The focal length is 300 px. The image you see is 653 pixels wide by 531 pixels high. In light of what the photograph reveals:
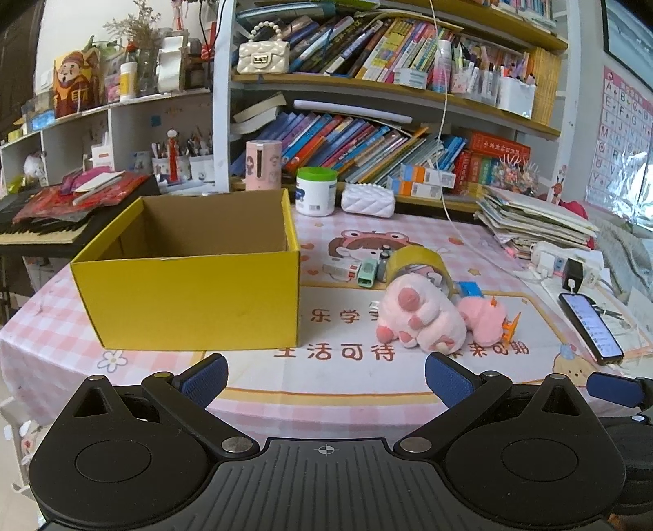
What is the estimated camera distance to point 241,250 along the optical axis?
497 mm

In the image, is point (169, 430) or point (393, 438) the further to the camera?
point (393, 438)

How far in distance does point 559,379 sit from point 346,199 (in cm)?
65.5

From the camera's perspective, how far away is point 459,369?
0.112m

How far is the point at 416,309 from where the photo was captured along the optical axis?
312 mm

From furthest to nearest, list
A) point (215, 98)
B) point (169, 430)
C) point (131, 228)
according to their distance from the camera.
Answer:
1. point (215, 98)
2. point (131, 228)
3. point (169, 430)

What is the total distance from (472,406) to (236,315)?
0.258m

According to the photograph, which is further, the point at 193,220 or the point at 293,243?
the point at 193,220

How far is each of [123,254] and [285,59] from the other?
57.6cm

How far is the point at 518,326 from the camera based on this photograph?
39.4 centimetres

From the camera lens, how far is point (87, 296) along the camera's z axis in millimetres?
247

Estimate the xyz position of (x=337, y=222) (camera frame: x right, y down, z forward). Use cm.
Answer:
(2.1, -13.0, 66.6)

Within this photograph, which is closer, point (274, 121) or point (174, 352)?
point (174, 352)

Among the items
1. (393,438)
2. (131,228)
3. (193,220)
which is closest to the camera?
(393,438)

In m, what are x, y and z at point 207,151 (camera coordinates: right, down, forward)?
(-0.392, -0.422, 0.874)

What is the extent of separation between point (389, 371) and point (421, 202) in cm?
57.6

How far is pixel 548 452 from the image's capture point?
0.047 meters

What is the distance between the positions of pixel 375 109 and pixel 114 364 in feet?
2.703

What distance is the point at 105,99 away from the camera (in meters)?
0.662

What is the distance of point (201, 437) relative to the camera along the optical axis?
6.1 cm

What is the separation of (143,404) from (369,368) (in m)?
0.265

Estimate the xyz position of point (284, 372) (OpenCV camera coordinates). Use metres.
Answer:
(-0.045, 0.094, 0.304)

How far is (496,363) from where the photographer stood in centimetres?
32.9
